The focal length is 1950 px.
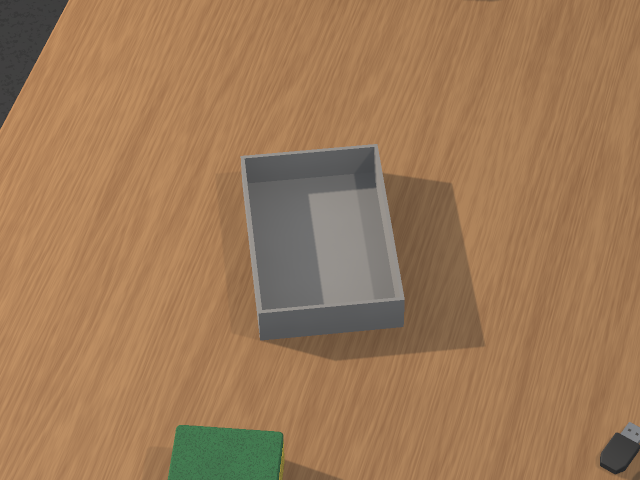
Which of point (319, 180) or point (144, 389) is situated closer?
point (144, 389)

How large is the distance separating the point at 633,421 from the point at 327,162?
280 mm

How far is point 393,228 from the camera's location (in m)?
1.321

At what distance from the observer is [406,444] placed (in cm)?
121.0

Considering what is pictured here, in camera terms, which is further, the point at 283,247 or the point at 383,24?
the point at 383,24

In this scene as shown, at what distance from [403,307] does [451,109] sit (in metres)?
0.199

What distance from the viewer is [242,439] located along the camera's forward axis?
1.177 meters

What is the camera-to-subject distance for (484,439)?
1.212 metres

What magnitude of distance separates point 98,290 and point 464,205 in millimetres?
256

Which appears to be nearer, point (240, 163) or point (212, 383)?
point (212, 383)

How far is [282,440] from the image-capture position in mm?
1178

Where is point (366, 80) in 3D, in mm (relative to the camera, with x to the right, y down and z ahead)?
(34, -116, 1410)

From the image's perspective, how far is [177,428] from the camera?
46.57 inches

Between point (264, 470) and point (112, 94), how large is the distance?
36.1cm

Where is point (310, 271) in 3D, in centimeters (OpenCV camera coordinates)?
(-0.6, 2.1, 129.4)

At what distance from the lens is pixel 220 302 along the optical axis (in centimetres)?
128.2

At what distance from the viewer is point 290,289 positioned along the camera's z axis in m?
1.285

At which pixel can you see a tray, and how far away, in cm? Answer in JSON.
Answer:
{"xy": [321, 242], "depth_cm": 131.0}
